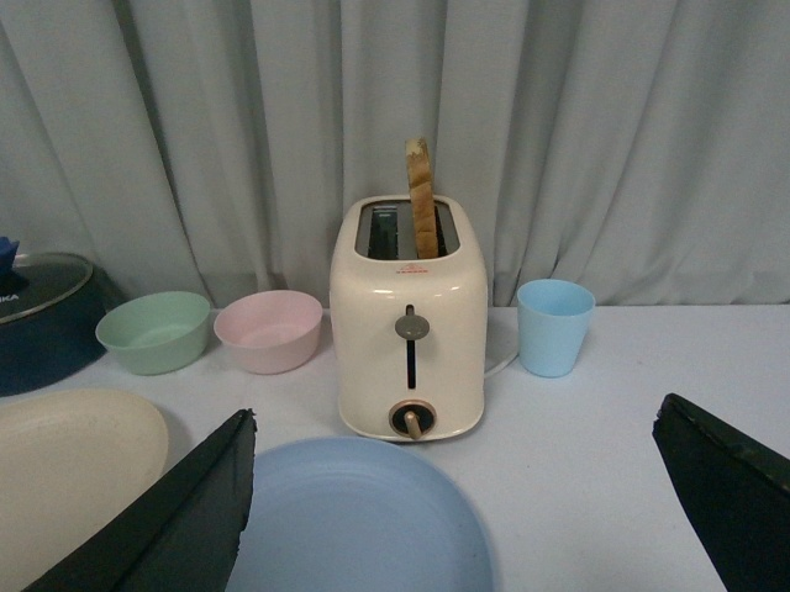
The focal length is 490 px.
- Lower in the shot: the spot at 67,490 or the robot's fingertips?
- The spot at 67,490 is lower in the shot.
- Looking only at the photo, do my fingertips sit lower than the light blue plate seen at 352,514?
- No.
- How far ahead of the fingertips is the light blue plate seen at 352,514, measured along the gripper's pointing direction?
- The light blue plate seen at 352,514: 16.6 cm.
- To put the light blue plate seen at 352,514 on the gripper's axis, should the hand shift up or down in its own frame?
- It's down in the gripper's frame.
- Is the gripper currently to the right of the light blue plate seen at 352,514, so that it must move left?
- yes
